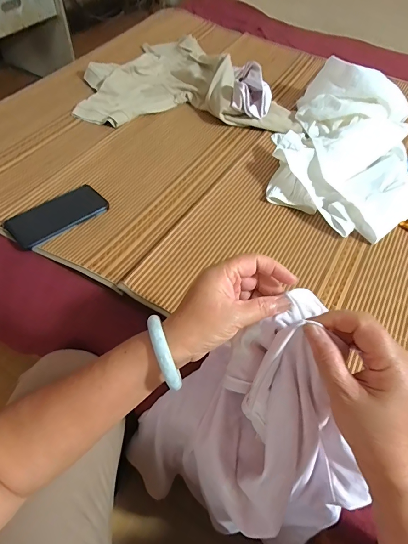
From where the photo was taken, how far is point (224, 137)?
2.430 feet

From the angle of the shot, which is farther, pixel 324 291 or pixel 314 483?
pixel 324 291

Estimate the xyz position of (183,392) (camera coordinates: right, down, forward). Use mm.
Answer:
(-25, 150, 413)

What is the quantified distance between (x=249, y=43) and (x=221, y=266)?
0.930 m

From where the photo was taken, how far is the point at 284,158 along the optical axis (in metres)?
0.632

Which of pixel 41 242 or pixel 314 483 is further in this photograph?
pixel 41 242

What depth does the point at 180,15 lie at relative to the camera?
3.371 feet

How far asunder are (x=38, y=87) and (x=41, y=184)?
1.152 ft

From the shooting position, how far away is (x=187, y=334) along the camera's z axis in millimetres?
296

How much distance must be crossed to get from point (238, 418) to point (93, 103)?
28.68 inches

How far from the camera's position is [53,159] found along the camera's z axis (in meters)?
0.661

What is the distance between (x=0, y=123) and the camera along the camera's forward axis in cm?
71.3

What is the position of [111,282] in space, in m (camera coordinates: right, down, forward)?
(-0.137, 0.015, 0.490)

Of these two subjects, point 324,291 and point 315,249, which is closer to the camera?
point 324,291

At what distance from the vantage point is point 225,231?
1.925ft

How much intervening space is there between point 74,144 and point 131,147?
0.385ft

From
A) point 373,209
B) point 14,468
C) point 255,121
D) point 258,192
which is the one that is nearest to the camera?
point 14,468

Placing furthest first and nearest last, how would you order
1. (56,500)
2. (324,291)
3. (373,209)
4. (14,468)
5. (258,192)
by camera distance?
(258,192), (373,209), (324,291), (56,500), (14,468)

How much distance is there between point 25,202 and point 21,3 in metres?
1.028

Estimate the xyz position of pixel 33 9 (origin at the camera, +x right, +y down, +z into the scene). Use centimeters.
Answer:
(-61.5, -94.5, 119.5)

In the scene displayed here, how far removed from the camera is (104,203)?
0.592m

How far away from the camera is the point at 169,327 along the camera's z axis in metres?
0.307

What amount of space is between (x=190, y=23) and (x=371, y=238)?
909 millimetres
